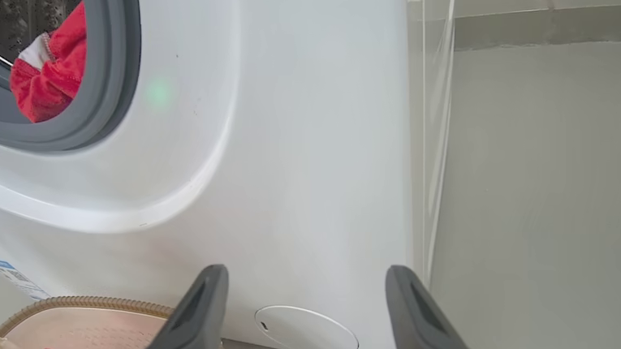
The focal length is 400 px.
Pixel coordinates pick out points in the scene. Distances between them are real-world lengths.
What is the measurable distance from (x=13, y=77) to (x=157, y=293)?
0.229 metres

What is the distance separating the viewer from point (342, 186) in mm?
216

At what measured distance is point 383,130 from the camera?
185mm

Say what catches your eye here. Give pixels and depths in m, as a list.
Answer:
- washing machine [302, 122]: 0.196 m

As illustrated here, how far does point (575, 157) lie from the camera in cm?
57.0

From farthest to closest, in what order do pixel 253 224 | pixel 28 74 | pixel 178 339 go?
pixel 28 74 → pixel 253 224 → pixel 178 339

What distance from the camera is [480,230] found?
0.498 metres

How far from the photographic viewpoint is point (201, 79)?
0.216m

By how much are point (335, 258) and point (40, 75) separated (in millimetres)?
249

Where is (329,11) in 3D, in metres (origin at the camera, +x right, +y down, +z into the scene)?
(0.007, -0.062, 0.157)

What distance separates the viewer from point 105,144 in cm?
28.5

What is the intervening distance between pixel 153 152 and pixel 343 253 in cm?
14.8

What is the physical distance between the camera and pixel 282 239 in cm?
26.5

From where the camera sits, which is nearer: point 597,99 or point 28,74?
point 28,74

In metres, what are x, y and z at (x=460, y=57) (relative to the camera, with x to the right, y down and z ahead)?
(0.300, -0.234, 0.831)

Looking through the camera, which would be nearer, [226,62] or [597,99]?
[226,62]

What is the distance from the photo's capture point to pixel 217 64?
0.205 m

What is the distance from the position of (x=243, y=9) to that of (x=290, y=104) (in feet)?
0.148
